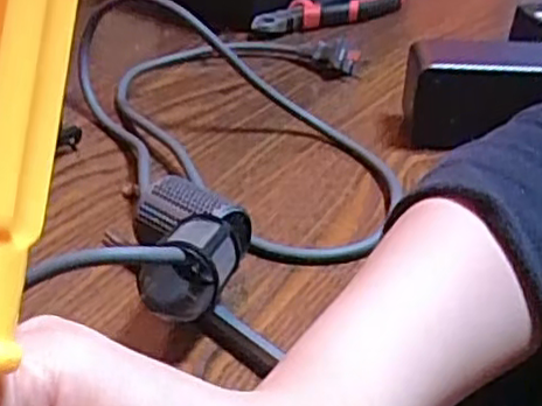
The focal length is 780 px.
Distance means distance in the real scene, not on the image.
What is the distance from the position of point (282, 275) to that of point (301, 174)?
0.097 metres

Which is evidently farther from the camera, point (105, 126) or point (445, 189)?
point (105, 126)

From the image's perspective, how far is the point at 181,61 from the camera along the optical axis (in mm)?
579

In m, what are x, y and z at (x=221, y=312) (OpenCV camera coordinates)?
(-0.021, 0.047, 0.333)

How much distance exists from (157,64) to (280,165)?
15.2 cm

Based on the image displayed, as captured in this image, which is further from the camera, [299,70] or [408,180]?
[299,70]

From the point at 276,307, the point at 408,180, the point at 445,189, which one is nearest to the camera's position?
the point at 445,189

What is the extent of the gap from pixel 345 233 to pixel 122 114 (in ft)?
0.601

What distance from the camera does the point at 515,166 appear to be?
290 millimetres

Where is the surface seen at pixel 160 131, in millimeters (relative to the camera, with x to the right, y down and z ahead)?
(-68, -44, 477)

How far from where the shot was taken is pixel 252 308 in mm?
352

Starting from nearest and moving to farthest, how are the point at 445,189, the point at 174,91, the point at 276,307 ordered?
the point at 445,189, the point at 276,307, the point at 174,91

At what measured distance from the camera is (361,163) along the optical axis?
464 mm

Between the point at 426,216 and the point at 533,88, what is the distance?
0.220 m

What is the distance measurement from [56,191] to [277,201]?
4.87 inches

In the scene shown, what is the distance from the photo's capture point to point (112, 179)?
1.452ft

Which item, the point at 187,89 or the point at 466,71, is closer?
the point at 466,71

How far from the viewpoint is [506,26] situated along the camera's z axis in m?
0.693

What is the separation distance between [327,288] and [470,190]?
109mm

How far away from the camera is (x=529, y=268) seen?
0.866 ft

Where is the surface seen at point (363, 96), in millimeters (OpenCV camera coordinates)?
(64, -74, 544)

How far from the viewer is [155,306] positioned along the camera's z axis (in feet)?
1.027

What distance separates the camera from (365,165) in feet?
1.522
